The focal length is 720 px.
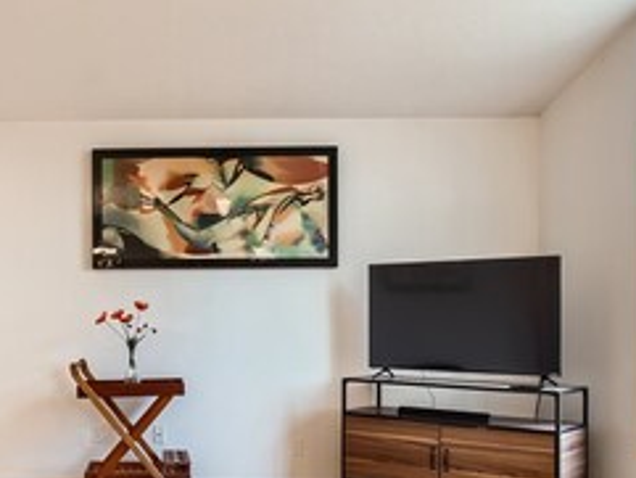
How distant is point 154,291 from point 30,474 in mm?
1481

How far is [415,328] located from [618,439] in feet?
3.76

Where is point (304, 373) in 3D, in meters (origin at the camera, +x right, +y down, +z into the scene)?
(-0.12, 0.89, 4.81)

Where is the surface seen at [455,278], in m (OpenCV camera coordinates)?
(0.72, 0.24, 4.48)

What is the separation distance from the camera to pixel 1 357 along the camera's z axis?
4.40 metres

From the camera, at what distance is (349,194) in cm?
499

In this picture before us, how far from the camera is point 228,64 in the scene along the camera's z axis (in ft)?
14.1

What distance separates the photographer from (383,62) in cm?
447

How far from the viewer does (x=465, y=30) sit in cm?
426

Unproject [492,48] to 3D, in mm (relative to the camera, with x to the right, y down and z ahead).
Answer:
(866, -1018, 4459)

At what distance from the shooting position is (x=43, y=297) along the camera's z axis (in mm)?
4508

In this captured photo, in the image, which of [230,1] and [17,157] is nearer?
[230,1]

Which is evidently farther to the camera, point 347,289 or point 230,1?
point 347,289

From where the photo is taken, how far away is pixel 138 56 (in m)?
4.12

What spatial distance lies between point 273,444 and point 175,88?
237 centimetres

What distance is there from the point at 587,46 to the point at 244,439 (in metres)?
2.98

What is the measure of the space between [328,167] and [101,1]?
1.88 meters

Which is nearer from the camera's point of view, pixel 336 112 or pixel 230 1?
pixel 230 1

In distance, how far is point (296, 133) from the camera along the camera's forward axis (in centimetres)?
496

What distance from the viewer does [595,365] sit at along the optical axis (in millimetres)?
4512

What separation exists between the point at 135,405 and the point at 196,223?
1.28 metres
